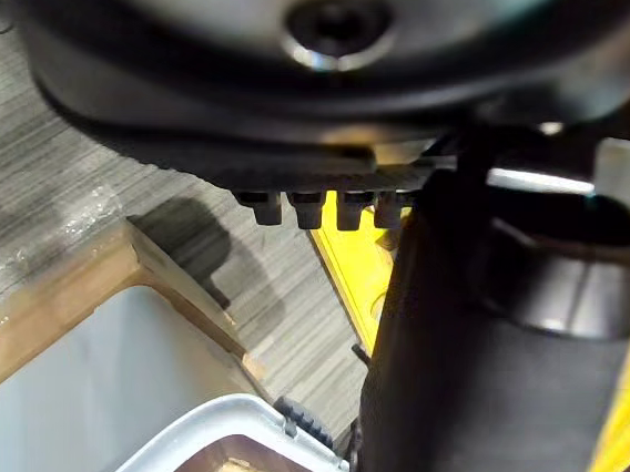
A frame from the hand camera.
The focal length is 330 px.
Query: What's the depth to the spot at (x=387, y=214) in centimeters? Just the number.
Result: 13.6
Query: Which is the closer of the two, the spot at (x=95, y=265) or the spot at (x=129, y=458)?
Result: spot at (x=129, y=458)
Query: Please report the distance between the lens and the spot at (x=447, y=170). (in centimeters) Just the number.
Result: 5.6
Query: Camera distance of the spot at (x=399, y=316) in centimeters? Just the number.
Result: 6.1
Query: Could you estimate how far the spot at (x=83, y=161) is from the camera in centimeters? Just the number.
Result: 59.3
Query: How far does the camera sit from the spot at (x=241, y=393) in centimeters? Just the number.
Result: 31.6
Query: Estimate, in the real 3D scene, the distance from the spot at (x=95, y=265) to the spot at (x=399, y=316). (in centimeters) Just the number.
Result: 62.8
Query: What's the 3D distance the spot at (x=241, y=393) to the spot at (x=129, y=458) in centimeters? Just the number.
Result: 10.4
